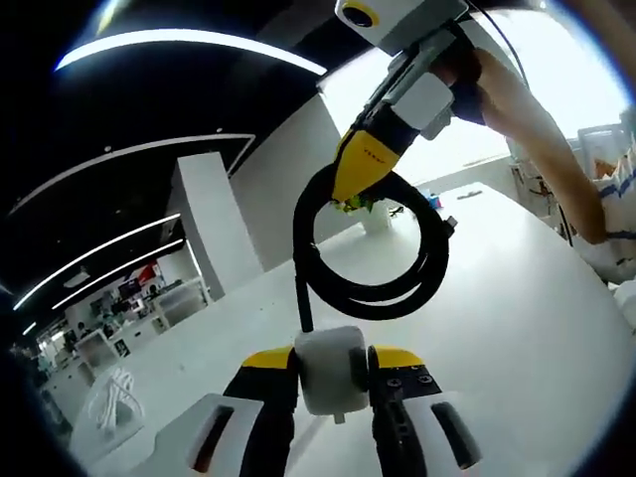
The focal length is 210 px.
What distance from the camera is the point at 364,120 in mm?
110

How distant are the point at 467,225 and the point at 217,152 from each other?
334.4 cm

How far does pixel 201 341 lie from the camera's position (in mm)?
404

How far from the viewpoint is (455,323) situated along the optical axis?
177 millimetres

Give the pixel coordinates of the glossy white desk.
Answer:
(517, 328)

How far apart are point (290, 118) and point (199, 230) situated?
1957 millimetres

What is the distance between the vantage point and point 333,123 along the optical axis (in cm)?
224.8

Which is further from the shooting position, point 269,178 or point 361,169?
point 269,178

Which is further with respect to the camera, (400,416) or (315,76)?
(315,76)

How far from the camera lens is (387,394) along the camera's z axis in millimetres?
62

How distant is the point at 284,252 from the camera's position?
11.201ft

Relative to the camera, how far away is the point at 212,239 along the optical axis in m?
2.462

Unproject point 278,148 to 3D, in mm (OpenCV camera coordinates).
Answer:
(-712, -1477, 2773)

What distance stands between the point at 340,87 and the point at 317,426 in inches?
112.02

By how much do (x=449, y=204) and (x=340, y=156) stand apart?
95.1 cm

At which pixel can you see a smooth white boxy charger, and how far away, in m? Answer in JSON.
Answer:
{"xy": [332, 369], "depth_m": 0.088}

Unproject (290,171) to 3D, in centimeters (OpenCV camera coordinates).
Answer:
(-51.9, -110.3, 280.3)

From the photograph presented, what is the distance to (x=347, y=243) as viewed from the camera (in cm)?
94.4

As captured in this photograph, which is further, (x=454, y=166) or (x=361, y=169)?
(x=454, y=166)
